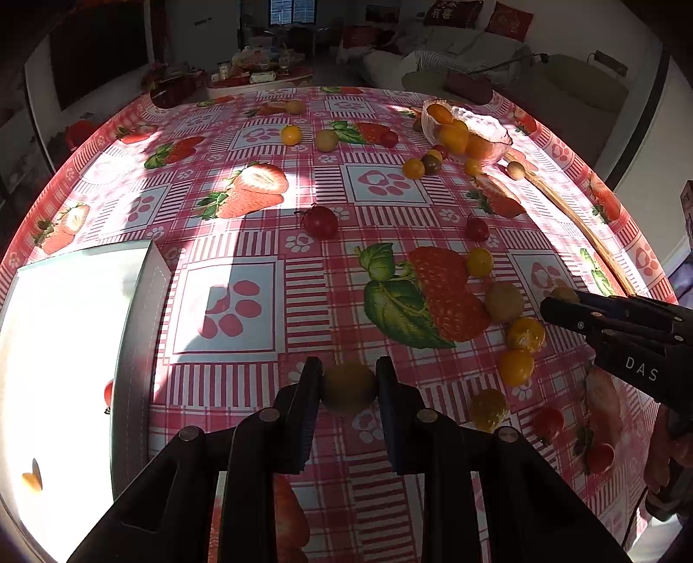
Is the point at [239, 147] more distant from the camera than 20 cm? yep
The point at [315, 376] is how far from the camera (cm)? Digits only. 10.0
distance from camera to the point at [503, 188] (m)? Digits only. 0.257
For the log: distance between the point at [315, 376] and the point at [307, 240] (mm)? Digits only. 109
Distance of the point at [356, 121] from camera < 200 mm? nope
